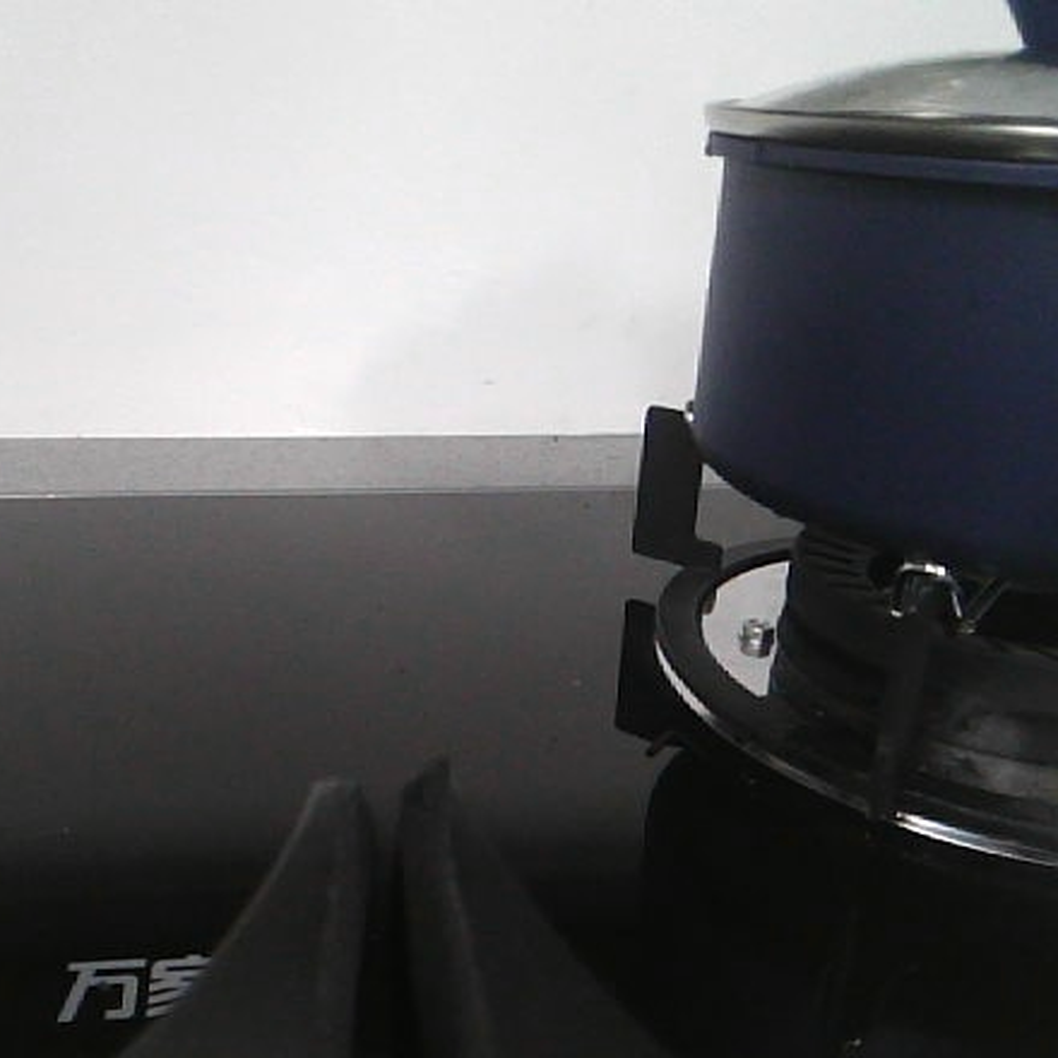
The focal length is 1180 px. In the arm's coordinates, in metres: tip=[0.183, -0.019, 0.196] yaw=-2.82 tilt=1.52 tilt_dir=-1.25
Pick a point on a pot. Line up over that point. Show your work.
Pot: pixel (936, 361)
Where the gripper would land: below the image
Gap right in the image ≈ 0.115 m
Gap up in the image ≈ 0.142 m
Image right, in the arm's axes = (cos(yaw), sin(yaw)) = (cos(-2.82), sin(-2.82)) = (-0.949, -0.316)
Image up, in the arm's axes = (-sin(yaw), cos(yaw)) = (0.316, -0.949)
Move = gap right × image right + gap up × image up = 0.115 × (-0.949, -0.316) + 0.142 × (0.316, -0.949) = (-0.064, -0.171) m
Target = tip + move = (0.183, -0.019) + (-0.064, -0.171) = (0.119, -0.190) m
Distance to move = √((-0.064)² + (-0.171)²) = 0.183 m
Lined up already (within 0.02 m)? 0.183 ≥ 0.02, so no
